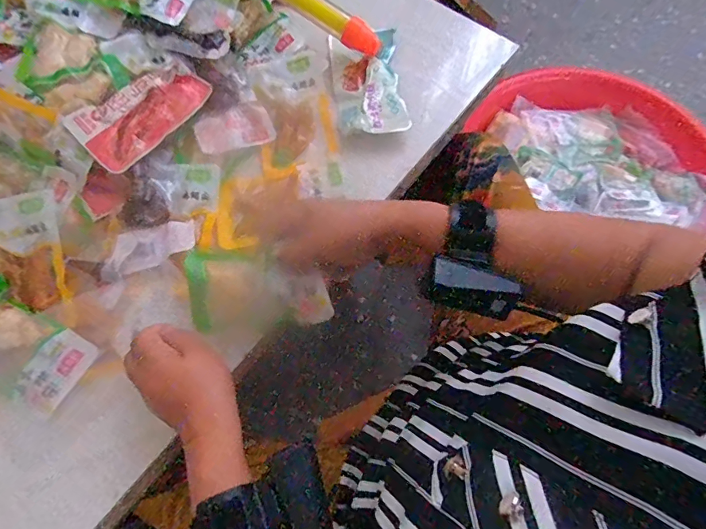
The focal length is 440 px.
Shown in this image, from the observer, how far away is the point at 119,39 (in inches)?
18.93

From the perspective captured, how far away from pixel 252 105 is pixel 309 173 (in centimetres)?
10.4

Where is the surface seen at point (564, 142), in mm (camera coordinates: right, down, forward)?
(412, -238, 870)

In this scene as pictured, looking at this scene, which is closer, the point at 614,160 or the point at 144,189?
the point at 144,189

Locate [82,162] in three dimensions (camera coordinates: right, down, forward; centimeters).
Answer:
(-26.7, -10.1, 42.9)

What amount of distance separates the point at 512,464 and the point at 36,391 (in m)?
0.394

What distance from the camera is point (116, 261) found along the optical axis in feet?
1.358

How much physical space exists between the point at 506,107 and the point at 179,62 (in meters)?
0.663

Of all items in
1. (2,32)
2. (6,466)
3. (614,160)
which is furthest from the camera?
(614,160)

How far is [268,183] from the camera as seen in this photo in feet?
1.533

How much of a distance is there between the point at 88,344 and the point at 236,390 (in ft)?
0.517

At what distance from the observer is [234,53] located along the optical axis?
0.500 meters

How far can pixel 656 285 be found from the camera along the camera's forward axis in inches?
12.87

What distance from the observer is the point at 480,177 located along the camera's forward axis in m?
0.525

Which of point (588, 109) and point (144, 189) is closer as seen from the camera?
point (144, 189)

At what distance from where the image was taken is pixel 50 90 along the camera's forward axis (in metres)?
0.442

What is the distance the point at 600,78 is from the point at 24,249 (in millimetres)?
1003

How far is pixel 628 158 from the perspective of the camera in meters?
0.871

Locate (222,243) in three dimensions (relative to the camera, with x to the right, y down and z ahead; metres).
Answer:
(-0.129, -0.020, 0.431)

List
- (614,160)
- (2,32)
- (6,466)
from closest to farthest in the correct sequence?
(6,466) → (2,32) → (614,160)

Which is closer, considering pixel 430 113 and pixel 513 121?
pixel 430 113

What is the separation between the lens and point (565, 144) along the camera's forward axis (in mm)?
869

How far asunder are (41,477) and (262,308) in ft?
0.780
